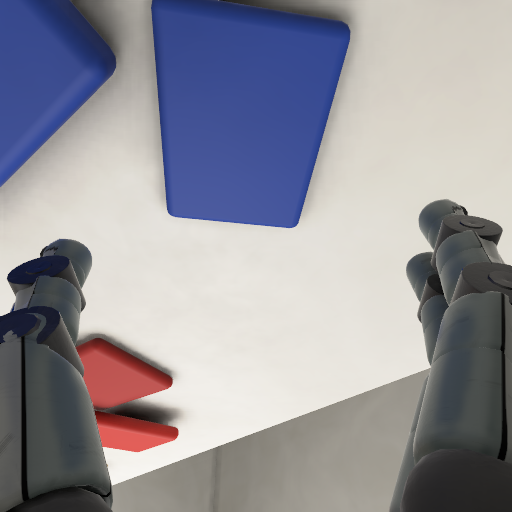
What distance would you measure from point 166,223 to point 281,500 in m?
2.589

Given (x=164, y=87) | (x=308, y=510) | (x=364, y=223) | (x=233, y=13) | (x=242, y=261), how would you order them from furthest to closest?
(x=308, y=510), (x=242, y=261), (x=364, y=223), (x=164, y=87), (x=233, y=13)

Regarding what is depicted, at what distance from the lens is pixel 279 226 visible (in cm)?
23.5

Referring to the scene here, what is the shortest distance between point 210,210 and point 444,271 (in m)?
0.165

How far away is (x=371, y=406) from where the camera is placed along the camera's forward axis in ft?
6.649

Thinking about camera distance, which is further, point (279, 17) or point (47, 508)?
point (279, 17)

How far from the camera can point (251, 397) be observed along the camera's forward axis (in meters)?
0.480

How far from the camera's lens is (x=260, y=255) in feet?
0.895

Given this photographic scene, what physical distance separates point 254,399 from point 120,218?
366 millimetres

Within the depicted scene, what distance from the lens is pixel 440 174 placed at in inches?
8.70

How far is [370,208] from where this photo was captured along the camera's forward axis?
240 mm

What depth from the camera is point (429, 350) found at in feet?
0.303

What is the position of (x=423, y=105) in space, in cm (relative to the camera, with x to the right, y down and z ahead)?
(10.2, -9.2, 18.9)

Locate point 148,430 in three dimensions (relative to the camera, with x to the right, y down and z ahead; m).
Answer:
(-0.165, 0.268, 0.476)

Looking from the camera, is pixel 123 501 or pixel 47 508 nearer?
pixel 47 508

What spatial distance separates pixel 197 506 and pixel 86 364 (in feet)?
9.344

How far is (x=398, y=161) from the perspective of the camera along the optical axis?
0.214 m

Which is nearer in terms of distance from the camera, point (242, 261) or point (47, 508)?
point (47, 508)

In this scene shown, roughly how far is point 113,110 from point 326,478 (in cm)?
243.8

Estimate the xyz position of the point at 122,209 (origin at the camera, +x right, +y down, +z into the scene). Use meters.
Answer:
(-0.102, -0.036, 0.237)

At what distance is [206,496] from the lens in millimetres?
2576

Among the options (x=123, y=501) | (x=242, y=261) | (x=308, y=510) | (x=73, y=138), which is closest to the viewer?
(x=73, y=138)

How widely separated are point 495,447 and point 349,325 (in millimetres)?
324
